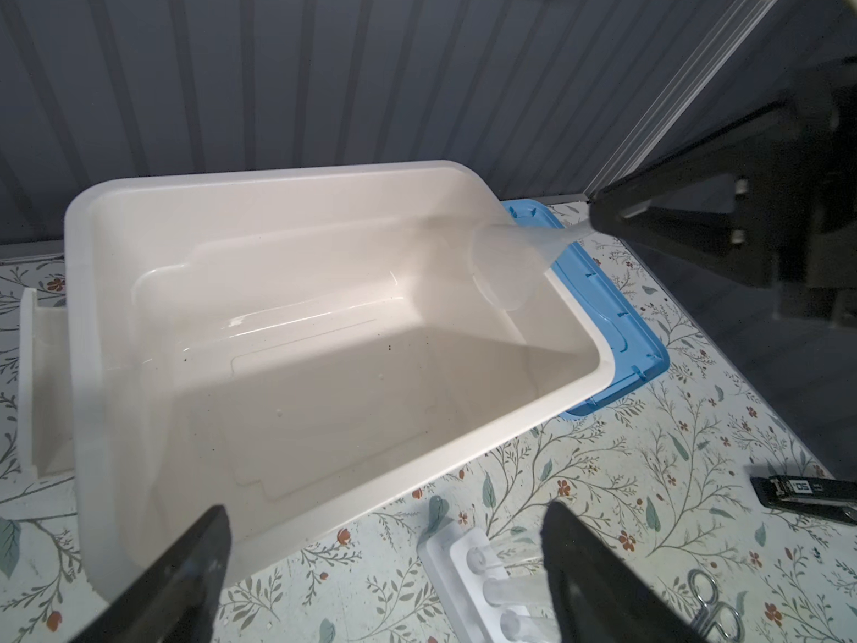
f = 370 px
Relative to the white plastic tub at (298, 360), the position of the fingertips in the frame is lower.
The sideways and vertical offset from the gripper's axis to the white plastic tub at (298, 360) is 3in to the left and 5in down.
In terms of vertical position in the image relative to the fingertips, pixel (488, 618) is further down.
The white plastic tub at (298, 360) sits 12in from the gripper's fingertips.
